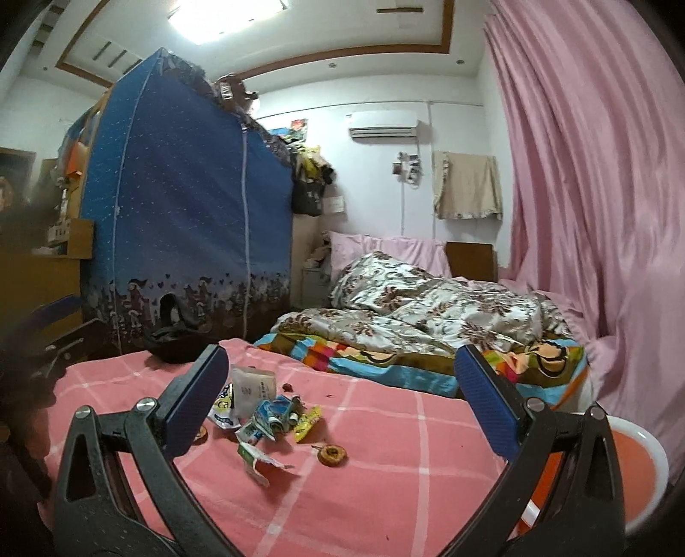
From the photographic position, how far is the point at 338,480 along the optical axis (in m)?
0.177

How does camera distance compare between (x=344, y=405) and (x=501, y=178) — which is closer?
(x=344, y=405)

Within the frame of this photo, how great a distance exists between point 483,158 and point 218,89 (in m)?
2.638

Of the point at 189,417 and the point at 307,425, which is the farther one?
the point at 307,425

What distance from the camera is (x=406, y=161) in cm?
271.4

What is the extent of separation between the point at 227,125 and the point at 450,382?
5.218ft

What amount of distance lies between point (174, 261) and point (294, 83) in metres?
3.435

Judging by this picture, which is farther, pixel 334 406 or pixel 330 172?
pixel 330 172

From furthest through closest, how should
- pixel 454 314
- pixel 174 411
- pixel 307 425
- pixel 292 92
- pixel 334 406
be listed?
pixel 292 92
pixel 454 314
pixel 334 406
pixel 307 425
pixel 174 411

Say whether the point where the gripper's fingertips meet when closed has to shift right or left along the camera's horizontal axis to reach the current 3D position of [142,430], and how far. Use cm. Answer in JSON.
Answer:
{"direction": "left", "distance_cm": 5.6}

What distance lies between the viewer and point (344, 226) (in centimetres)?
291.7

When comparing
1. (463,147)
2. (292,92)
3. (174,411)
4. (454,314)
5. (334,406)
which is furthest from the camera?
(292,92)

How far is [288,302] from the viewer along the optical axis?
206.6cm

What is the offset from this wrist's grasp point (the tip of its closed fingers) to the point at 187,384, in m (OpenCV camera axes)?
(-0.053, 0.003, -0.055)

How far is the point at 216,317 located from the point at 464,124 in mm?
3196

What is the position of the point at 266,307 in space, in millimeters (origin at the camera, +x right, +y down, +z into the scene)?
(-474, 238, 1717)

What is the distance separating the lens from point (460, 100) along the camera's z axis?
2516mm

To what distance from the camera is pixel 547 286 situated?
1249 mm

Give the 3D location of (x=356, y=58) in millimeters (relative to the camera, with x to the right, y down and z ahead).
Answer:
(240, -2701, 2508)

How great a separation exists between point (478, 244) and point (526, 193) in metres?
1.110

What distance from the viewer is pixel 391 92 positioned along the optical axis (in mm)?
2740

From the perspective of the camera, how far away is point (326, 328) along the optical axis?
0.930 metres

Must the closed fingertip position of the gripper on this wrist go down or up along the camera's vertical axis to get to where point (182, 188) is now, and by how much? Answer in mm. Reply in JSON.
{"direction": "up", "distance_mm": 410}

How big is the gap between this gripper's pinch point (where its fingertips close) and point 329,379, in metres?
0.315

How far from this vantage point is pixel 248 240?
1.492 m

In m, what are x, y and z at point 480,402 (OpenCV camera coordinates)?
(0.054, 0.049, 0.080)

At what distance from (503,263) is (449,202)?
84.5cm
